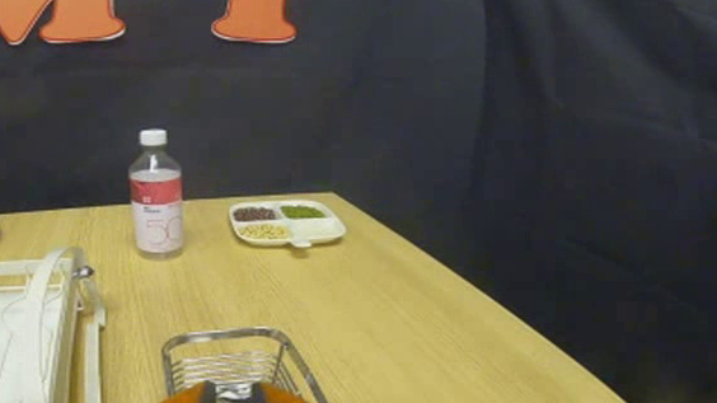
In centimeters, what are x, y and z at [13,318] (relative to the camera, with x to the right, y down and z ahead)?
(-30.1, 11.7, 26.2)

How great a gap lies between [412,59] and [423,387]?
2.197 feet

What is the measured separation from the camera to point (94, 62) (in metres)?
0.532

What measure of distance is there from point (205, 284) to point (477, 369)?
0.934 feet

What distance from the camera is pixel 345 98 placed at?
763 mm

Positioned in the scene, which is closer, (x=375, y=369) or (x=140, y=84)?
(x=375, y=369)

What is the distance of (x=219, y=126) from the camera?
0.675 metres

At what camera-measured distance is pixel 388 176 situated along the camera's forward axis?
84.4 cm

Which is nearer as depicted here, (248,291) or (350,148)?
(248,291)

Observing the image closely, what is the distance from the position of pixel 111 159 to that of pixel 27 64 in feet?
0.797

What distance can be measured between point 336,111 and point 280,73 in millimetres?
133

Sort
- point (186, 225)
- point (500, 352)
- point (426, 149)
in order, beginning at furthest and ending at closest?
point (426, 149) → point (186, 225) → point (500, 352)

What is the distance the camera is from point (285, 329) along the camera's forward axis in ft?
1.130

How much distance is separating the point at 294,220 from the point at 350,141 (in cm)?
29.1

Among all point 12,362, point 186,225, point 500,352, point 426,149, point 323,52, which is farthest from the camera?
point 426,149

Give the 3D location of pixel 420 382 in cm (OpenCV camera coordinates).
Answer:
(5.8, 15.8, 30.1)

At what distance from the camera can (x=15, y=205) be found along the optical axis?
1.747 ft

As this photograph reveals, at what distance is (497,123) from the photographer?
0.819 m

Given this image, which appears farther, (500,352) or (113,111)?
(113,111)

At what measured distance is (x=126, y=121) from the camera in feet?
1.942

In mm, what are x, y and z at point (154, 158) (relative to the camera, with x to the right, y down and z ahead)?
(-206, -55, 389)

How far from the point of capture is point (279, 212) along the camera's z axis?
0.594 meters

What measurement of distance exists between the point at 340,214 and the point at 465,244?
1.262 ft
